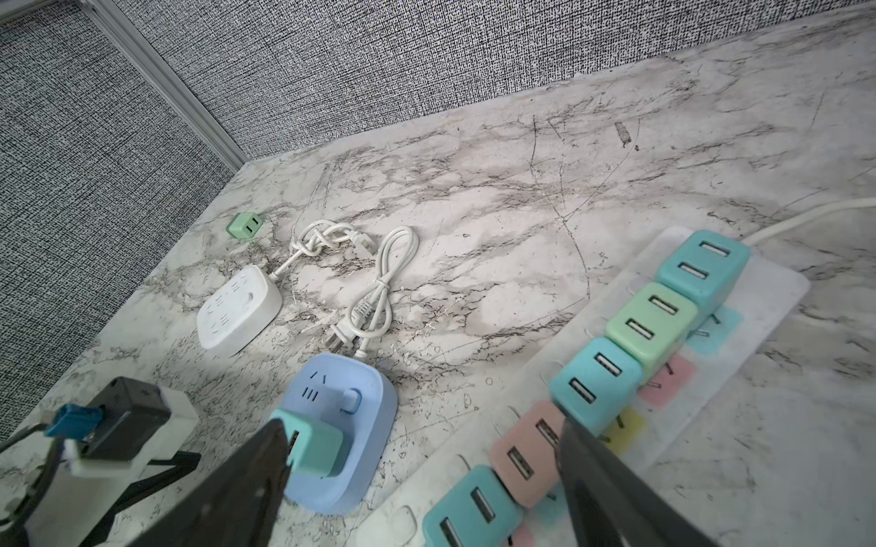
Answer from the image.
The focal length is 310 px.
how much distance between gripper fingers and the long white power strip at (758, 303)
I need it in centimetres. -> 21.9 cm
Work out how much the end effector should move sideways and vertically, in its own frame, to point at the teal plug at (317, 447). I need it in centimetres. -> 7.0 cm left; 9.4 cm down
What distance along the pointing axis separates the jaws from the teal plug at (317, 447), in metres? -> 0.062 m
